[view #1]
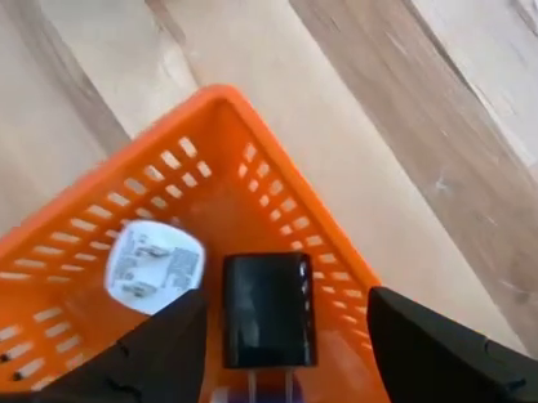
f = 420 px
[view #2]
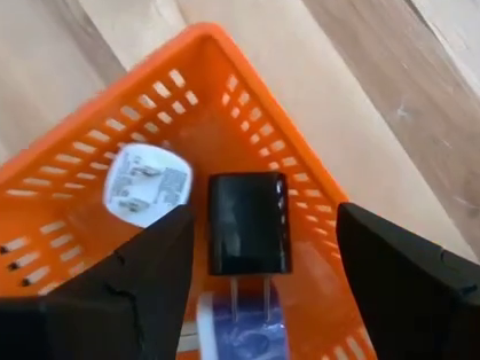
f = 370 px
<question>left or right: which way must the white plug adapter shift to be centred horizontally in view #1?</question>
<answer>right</answer>
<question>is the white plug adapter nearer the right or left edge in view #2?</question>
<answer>left</answer>
